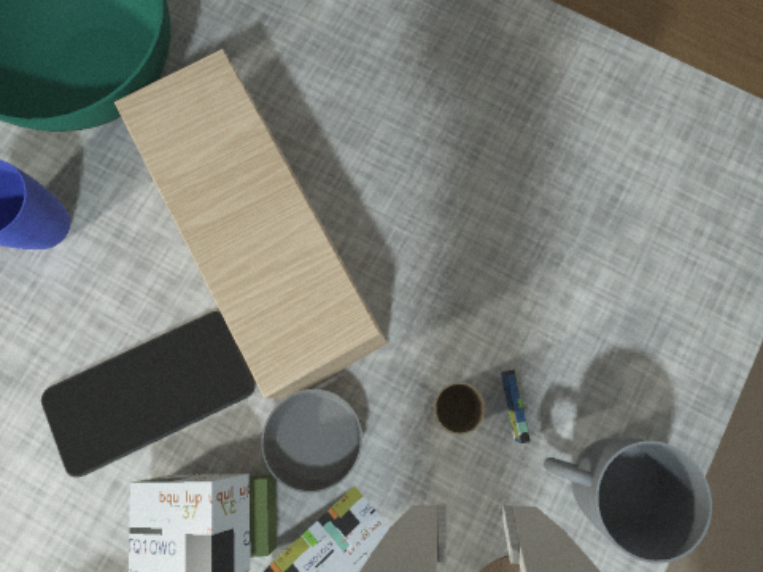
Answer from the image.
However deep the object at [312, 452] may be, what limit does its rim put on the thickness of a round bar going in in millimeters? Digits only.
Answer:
75
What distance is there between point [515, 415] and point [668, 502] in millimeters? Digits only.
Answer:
133
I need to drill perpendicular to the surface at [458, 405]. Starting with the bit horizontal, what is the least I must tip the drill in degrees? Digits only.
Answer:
90
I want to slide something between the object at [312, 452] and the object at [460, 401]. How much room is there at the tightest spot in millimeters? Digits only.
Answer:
58
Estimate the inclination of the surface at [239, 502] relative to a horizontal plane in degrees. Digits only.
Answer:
64
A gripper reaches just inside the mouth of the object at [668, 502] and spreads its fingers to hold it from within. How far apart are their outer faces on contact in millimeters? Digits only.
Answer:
74
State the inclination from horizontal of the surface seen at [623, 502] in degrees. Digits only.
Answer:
0
